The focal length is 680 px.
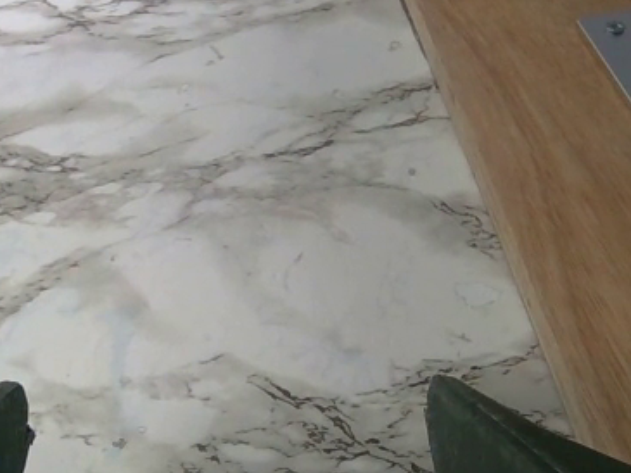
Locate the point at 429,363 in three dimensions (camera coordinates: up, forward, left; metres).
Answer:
(-0.043, 0.231, -0.038)

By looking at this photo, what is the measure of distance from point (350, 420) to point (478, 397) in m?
0.098

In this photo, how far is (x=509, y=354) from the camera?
0.232 m

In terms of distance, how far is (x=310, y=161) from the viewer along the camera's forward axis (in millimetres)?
294

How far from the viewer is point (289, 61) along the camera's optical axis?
1.111 ft

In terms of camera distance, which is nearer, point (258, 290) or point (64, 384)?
point (64, 384)

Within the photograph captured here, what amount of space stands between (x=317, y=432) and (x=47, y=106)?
213 mm

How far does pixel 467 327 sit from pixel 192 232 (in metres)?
0.112

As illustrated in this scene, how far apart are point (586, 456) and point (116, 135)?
26.1cm

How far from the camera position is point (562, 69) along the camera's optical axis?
1.005 feet

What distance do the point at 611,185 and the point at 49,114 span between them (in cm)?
24.7

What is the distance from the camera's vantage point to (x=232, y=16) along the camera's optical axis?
36.5cm

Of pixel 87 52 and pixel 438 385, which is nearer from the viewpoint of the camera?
pixel 438 385

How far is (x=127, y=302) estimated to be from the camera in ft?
0.820

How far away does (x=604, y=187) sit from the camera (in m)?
0.263

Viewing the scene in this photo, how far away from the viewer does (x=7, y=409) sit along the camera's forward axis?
0.126 m

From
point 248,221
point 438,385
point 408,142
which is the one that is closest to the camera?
point 438,385

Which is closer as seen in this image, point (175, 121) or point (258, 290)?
point (258, 290)

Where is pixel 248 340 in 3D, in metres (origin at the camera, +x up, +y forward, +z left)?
(-0.037, 0.238, 0.024)

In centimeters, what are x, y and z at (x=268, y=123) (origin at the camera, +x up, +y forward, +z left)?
(5.0, 31.1, 2.2)

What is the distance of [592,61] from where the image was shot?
1.012 feet

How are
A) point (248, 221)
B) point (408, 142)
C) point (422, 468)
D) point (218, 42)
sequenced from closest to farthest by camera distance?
point (422, 468), point (248, 221), point (408, 142), point (218, 42)

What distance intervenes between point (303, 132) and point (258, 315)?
0.097 meters
